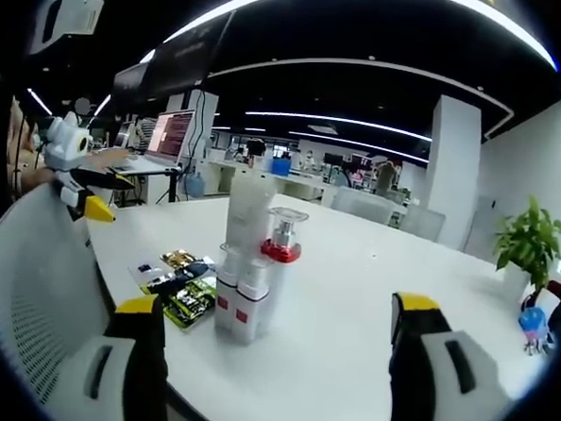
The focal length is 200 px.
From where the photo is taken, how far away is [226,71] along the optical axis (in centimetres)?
326.9

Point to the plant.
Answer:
(530,242)

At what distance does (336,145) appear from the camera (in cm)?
490.8

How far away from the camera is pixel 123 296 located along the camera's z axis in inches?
7.92

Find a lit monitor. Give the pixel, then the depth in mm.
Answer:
(170, 133), 711 mm

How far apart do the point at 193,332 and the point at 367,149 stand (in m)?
5.383

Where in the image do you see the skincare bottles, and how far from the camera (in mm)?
(252, 265), 182 mm

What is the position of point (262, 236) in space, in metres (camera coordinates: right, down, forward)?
(-0.020, 0.028, 0.210)

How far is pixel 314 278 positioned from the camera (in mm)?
389

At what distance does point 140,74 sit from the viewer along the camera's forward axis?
3.030ft

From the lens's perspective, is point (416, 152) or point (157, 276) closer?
point (157, 276)

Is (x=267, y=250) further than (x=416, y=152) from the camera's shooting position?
No

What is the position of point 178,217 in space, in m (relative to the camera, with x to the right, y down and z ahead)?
(-0.317, 0.023, 0.565)

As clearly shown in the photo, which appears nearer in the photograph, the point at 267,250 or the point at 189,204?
the point at 267,250

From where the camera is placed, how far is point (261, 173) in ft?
10.297

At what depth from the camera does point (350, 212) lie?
1.338m

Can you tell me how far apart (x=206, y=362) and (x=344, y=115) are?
16.818 ft

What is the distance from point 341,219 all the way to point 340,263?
0.525 m

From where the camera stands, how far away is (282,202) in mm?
1087

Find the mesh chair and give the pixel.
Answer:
(43,294)

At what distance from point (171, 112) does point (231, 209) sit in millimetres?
808

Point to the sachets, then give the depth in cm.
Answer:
[180,284], 27.5 cm
